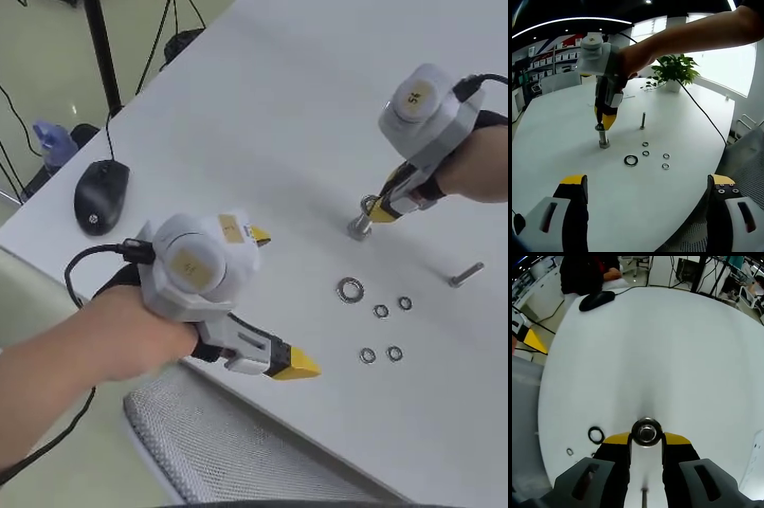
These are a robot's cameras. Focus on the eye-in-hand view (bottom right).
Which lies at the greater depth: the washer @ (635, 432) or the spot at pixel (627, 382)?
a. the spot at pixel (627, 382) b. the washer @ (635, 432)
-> a
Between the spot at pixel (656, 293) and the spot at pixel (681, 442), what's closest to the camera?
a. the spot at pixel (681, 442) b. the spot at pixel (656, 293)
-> a
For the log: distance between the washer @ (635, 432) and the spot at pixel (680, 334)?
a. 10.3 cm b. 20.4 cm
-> b
